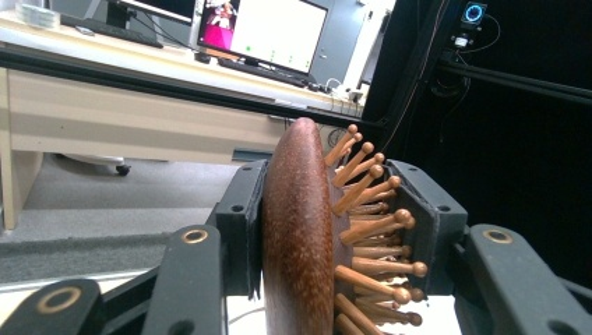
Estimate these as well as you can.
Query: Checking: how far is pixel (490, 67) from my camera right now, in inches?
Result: It's roughly 45.5 inches from the lens.
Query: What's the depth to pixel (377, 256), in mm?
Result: Maybe 95 millimeters.
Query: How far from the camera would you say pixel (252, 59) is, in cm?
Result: Pixel (252, 59) sits about 156.0 centimeters away.
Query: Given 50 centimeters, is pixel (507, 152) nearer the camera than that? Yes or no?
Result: no
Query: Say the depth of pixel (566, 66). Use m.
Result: Close to 0.959 meters.
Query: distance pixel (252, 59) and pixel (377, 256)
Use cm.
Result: 159.9 centimeters
